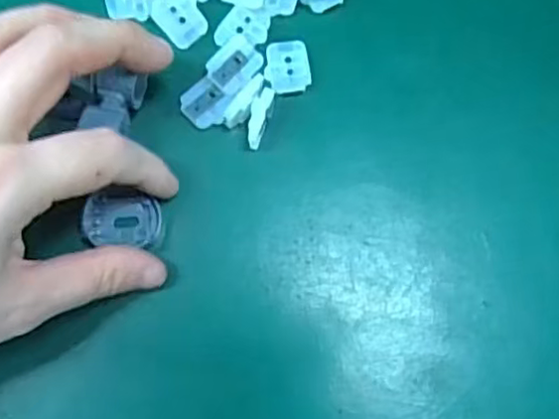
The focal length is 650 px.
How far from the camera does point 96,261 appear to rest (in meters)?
0.22

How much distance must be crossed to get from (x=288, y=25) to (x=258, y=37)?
0.046ft

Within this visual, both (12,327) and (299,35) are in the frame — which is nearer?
(12,327)

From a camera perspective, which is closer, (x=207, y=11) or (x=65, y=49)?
(x=65, y=49)

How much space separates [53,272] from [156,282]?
39 mm

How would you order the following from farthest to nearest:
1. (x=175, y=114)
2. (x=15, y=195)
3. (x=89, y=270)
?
(x=175, y=114), (x=89, y=270), (x=15, y=195)

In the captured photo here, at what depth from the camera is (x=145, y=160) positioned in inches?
8.81

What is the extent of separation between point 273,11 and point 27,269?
14.1cm

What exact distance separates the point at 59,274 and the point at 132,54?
0.08m

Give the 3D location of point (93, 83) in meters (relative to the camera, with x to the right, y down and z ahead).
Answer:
(-0.068, -0.046, 0.238)

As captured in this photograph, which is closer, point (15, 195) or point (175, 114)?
point (15, 195)

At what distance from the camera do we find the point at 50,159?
194 millimetres

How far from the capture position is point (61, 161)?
19.6 cm

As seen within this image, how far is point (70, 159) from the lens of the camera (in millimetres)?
198

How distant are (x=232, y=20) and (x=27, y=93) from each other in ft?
0.32

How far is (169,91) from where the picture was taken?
25.9 centimetres

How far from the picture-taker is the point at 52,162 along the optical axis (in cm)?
19.4

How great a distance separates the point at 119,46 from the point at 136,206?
0.06m

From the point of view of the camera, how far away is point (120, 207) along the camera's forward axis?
0.810ft

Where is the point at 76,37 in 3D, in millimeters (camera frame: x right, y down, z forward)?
(-63, -54, 204)

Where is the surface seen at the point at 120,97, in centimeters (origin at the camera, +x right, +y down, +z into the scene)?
(-5.9, -4.1, 24.1)

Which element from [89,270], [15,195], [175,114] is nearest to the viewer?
[15,195]

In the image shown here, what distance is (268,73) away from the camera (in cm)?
25.9
